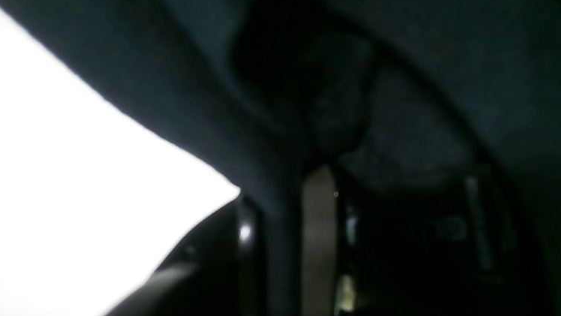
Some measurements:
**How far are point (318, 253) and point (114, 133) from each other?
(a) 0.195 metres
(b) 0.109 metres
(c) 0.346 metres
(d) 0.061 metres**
b

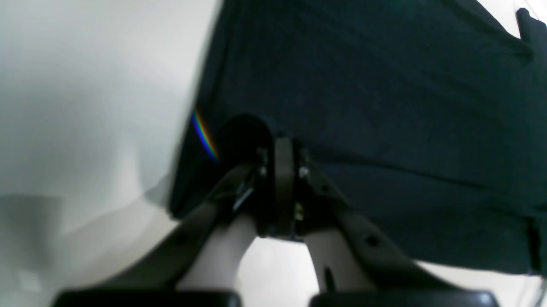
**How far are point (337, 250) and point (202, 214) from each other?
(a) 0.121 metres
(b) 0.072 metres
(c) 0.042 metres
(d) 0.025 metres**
c

